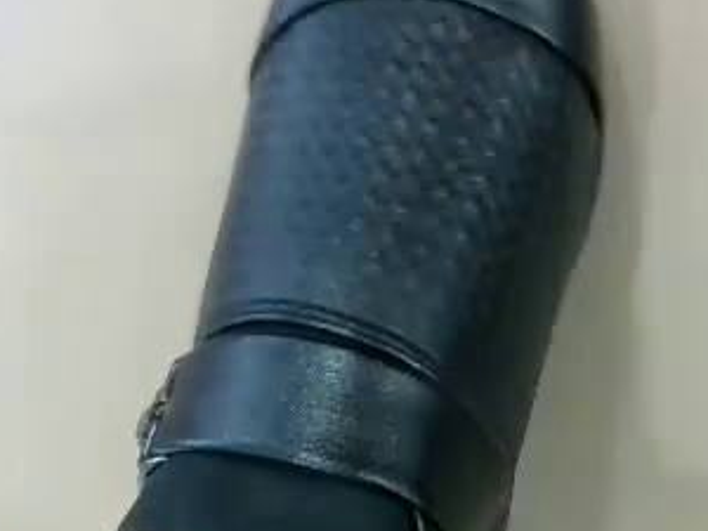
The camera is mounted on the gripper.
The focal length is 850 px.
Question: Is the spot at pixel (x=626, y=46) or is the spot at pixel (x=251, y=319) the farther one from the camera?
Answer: the spot at pixel (x=626, y=46)

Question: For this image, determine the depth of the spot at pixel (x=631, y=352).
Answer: 20.9 centimetres

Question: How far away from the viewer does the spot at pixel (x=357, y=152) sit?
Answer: 14.2 centimetres

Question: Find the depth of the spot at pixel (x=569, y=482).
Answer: 22.0 centimetres

